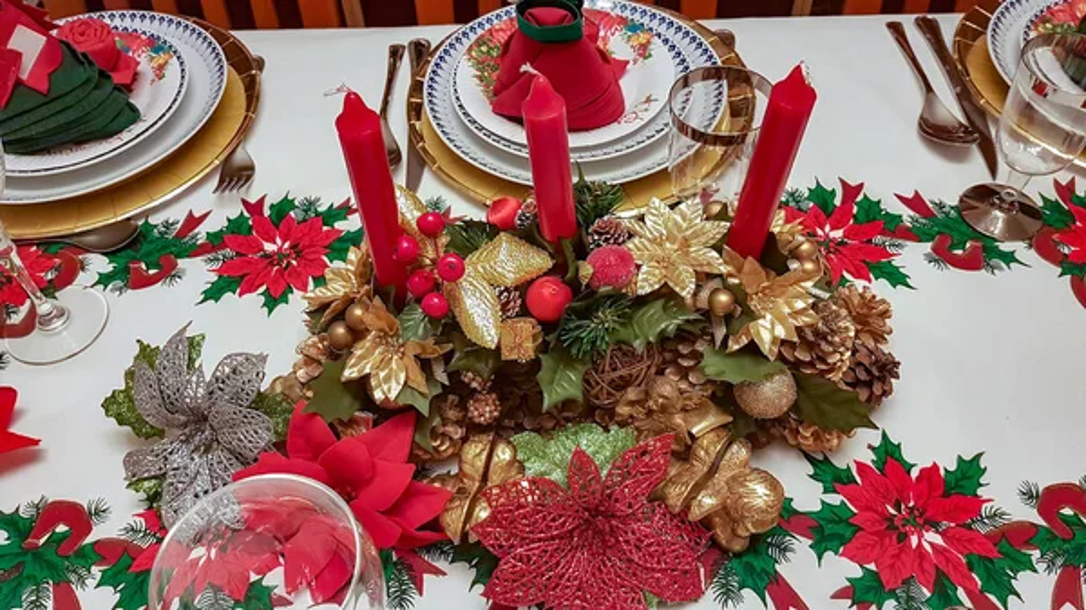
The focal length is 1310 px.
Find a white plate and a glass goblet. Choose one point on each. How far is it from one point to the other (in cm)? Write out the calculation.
White plate: pixel (583, 142), depth ≈ 106.1 cm
Glass goblet: pixel (714, 131), depth ≈ 99.8 cm
Gap across the image ≈ 9.8 cm
Depth gap = 106.1 − 99.8 = 6.3 cm
Total distance = √(gap across the image² + depth gap²) = √(9.8² + 6.3²) = 11.7 cm
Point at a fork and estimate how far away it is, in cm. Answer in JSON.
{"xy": [238, 162], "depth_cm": 112.7}
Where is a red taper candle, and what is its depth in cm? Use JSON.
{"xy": [371, 187], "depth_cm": 85.4}
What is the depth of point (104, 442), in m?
0.963
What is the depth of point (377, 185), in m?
0.855
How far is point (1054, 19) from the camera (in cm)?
115.1
